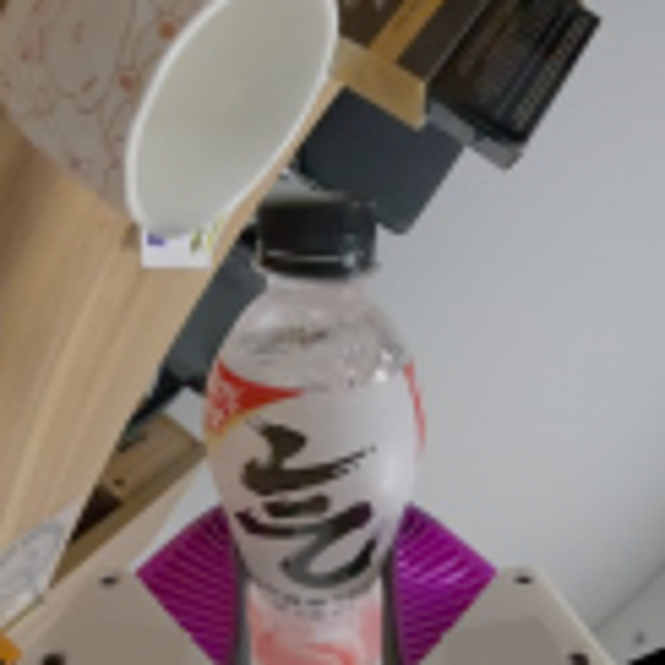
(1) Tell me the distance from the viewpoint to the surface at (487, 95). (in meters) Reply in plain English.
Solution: The surface at (487, 95) has a depth from the camera of 0.258 meters.
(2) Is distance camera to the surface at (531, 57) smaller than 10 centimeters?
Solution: No
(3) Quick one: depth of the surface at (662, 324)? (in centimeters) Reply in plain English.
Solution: In this image, the depth of the surface at (662, 324) is roughly 137.8 centimeters.
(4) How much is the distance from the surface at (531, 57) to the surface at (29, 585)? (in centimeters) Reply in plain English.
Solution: distance from the surface at (531, 57) to the surface at (29, 585) is roughly 77.5 centimeters
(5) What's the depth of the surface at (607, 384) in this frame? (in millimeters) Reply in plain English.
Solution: The surface at (607, 384) appears at a camera distance of 1440 millimeters.
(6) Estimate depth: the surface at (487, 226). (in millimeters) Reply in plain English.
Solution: Looking through the camera, the surface at (487, 226) is about 1440 millimeters away.
